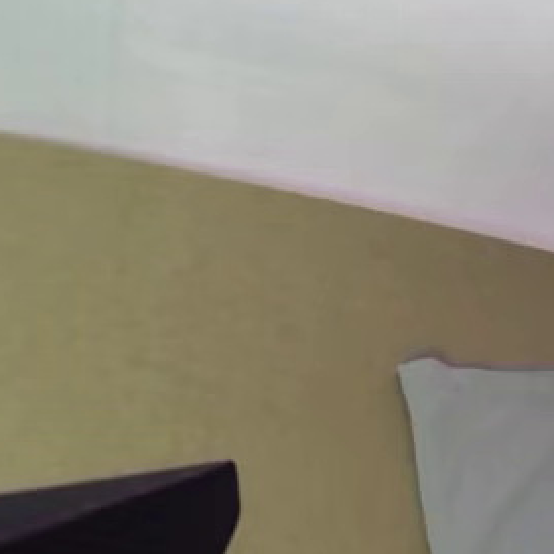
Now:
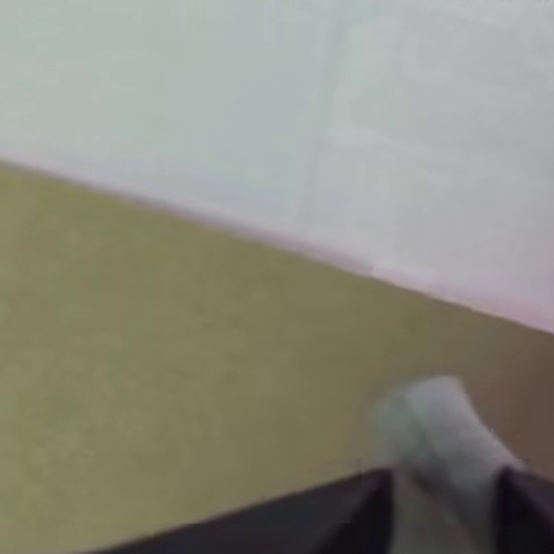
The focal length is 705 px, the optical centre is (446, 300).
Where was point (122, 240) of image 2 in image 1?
[0, 153]
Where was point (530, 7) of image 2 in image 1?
[175, 20]
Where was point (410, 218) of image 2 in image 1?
[142, 125]
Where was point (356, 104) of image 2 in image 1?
[108, 72]
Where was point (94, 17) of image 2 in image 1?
out of view
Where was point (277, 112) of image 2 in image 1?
[72, 80]
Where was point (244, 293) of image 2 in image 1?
[62, 172]
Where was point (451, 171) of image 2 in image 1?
[156, 99]
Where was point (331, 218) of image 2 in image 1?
[104, 129]
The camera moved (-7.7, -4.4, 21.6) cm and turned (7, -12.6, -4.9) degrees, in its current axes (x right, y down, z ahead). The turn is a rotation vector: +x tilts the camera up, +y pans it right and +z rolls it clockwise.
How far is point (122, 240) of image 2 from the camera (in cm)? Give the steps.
In image 1: (0, 153)
Lens distortion: too large to triangulate
Depth: about 21.6 cm
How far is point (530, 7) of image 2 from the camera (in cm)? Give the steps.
In image 1: (175, 20)
Lens distortion: too large to triangulate
Depth: about 16.6 cm
